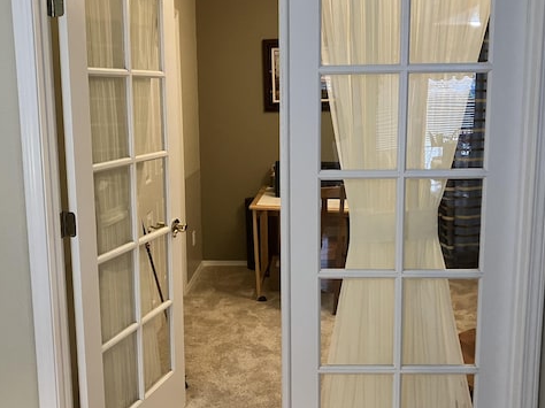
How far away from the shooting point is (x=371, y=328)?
202 cm

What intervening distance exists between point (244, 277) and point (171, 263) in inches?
83.6

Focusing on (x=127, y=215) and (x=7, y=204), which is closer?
(x=7, y=204)

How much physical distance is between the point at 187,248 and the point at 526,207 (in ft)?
9.99

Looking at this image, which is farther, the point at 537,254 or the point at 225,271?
the point at 225,271

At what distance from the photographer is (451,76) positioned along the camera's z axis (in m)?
1.81

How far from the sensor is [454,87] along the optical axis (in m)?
1.83

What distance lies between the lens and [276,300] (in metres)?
4.24

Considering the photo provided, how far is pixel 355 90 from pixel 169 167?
3.48 ft

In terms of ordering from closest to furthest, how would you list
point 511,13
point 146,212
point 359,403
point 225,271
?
1. point 511,13
2. point 359,403
3. point 146,212
4. point 225,271

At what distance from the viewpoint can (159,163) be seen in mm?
2538

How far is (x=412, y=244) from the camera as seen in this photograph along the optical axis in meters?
1.93

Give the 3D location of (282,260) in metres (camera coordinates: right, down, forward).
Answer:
(0.03, 0.19, 1.97)

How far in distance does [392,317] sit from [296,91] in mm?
842

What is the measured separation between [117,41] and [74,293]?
38.2 inches

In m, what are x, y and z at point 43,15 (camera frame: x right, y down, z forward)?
(-0.73, -0.60, 1.82)

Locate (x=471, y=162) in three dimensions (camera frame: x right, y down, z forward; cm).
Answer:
(65, -14, 186)

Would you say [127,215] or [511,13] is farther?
[127,215]

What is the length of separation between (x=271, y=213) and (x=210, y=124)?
3.41ft

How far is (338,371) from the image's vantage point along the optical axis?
6.68 feet

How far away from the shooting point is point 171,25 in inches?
101

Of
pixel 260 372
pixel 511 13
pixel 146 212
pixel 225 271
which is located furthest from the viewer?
pixel 225 271

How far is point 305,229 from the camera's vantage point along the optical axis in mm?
1925
